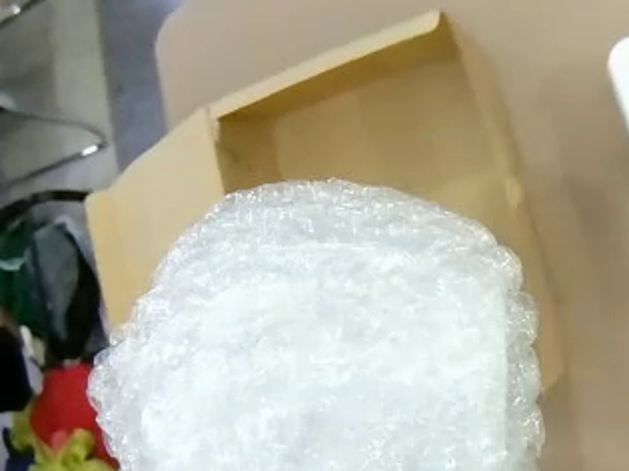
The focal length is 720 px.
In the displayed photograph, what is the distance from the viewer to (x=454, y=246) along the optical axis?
0.109 meters

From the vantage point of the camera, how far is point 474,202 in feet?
1.674

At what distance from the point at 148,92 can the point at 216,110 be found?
54.79 inches

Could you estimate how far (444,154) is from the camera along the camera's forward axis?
0.521 metres

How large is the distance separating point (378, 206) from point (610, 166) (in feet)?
1.311

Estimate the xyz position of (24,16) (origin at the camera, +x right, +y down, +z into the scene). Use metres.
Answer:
(-0.897, -0.701, 2.083)

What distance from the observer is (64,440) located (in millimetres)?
1612

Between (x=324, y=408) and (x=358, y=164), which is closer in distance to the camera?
(x=324, y=408)

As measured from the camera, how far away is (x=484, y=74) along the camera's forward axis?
47.1cm

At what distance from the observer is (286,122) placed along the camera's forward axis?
1.888 ft

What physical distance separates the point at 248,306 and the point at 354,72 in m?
0.420

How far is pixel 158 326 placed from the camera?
0.340 ft

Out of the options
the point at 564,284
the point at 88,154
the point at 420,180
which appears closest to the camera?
the point at 564,284

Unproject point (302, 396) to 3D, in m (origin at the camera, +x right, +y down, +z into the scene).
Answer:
(-0.002, 0.022, 0.096)

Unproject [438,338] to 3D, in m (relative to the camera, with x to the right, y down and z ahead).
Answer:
(0.017, 0.014, 0.097)

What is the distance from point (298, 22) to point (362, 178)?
14.5 cm

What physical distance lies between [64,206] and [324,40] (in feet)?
4.686

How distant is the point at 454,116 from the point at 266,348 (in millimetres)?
446

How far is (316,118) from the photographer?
565mm

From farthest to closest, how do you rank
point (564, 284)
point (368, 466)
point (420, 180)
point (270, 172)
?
point (270, 172), point (420, 180), point (564, 284), point (368, 466)

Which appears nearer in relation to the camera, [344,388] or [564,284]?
[344,388]

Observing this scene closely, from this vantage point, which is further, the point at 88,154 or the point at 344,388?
the point at 88,154

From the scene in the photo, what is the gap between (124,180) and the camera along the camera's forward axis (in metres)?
0.613
